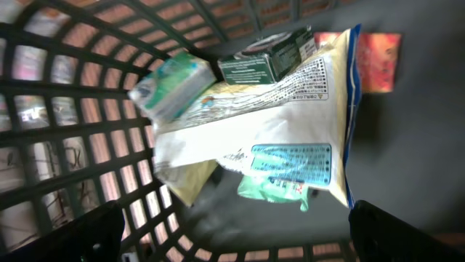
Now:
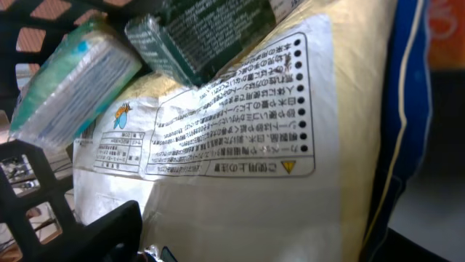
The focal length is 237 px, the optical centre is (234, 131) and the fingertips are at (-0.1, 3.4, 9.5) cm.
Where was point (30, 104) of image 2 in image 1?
[160, 93]
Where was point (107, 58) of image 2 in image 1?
[204, 72]
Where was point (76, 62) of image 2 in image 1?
[189, 72]
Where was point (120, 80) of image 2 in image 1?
[205, 85]
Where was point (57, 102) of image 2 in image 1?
[174, 94]
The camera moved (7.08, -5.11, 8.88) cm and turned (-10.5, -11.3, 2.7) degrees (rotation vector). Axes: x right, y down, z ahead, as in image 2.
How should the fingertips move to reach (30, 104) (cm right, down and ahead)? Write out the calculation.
Match in image 1: (160, 93)
Lens distortion: small
Without the rotation = (160, 93) rotated by (10.5, 11.3, -2.7) degrees = (204, 52)
Disparity in x = 204 - 30 = 174 px
Pixels from centre = 204 - 234 = -30 px
Depth = (focal length * move right - pixels from centre * move ahead) / disparity = (237 * 7.08 - (-30) * 8.88) / 174 = (1677.96 - (-266.4)) / 174 = 1944.36 / 174 = 11.2 cm
Right of the camera ≈ -9.8 cm
Down from the camera ≈ -1.3 cm
From the fingertips = (right, down, depth) - fingertips = (-9.8, -1.3, 11.2) - (-0.1, 3.4, 9.5) = (-9.7, -4.7, 1.7) cm
Between the fingers? no
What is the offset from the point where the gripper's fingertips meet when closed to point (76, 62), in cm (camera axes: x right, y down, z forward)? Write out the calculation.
Match in image 1: (189, 72)
Lens distortion: small
Without the rotation = (189, 72) rotated by (10.5, 11.3, -2.7) degrees = (231, 26)
Disparity in x = 231 - 76 = 155 px
Pixels from centre = 231 - 234 = -3 px
Depth = (focal length * move right - pixels from centre * move ahead) / disparity = (237 * 7.08 - (-3) * 8.88) / 155 = (1677.96 - (-26.64)) / 155 = 1704.6 / 155 = 11.0 cm
Right of the camera = (x - centre x) * depth / focal length = (76 - 234) * 11.0 / 237 = -7.3 cm
Down from the camera = (y - centre y) * depth / focal length = (62 - 131) * 11.0 / 237 = -3.2 cm
From the fingertips = (right, down, depth) - fingertips = (-7.3, -3.2, 11.0) - (-0.1, 3.4, 9.5) = (-7.2, -6.6, 1.5) cm
Between the fingers? no
